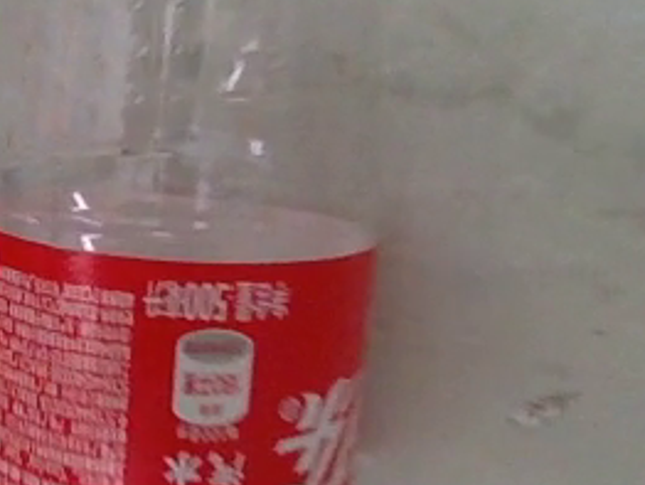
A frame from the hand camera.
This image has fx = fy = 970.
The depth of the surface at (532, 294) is 0.170 m.
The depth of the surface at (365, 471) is 0.179 m.
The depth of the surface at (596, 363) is 0.168 m.
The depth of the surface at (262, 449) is 0.134 m.
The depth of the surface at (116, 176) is 0.137 m.
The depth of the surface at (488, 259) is 0.171 m.
